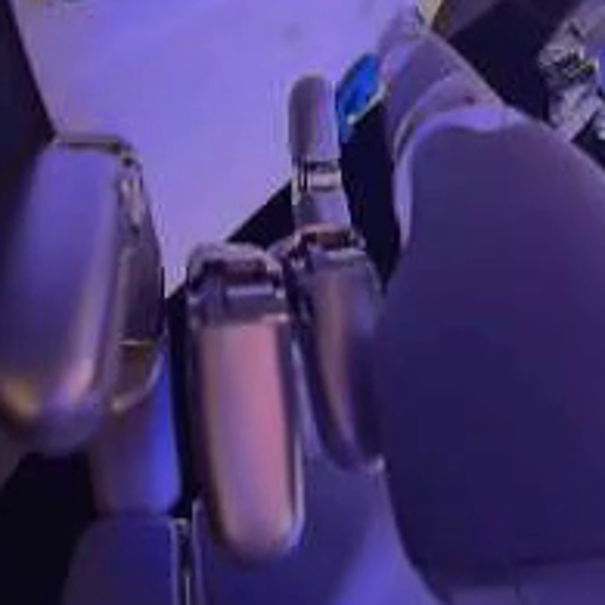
* **lens-to-spot at pixel (181, 100) distance (millimetres):** 206
* **farther from camera (the spot at pixel (85, 13) vs the spot at pixel (342, 57)):** spot at pixel (342, 57)
* **point-to-point distance the spot at pixel (150, 122)–the spot at pixel (342, 57) (millimetres):** 178
* **closest between the spot at pixel (364, 97) and the spot at pixel (150, 122):** spot at pixel (150, 122)
* **the spot at pixel (333, 4) depth (millimetres):** 243
* **the spot at pixel (249, 54) depth estimate (millimetres):** 220
* **the spot at pixel (249, 54) to the spot at pixel (333, 4) dist (millimetres):** 70
